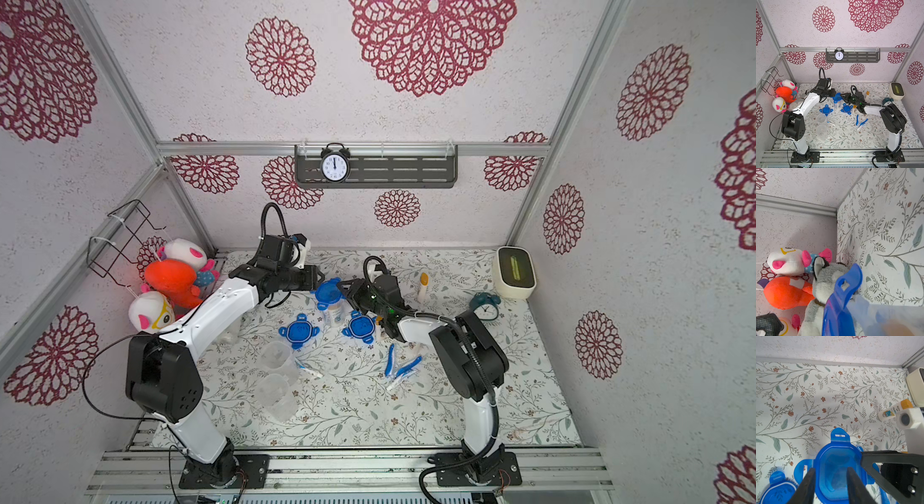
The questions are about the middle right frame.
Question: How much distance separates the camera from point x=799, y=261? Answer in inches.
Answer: Close to 21.6 inches.

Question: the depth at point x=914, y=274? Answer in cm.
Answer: 26.5 centimetres or so.

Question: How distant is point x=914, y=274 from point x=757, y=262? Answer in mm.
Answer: About 526 millimetres apart.

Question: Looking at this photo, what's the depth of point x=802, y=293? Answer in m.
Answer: Point x=802, y=293 sits about 0.556 metres away.

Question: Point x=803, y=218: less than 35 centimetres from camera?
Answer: no

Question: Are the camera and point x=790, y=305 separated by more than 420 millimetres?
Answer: yes

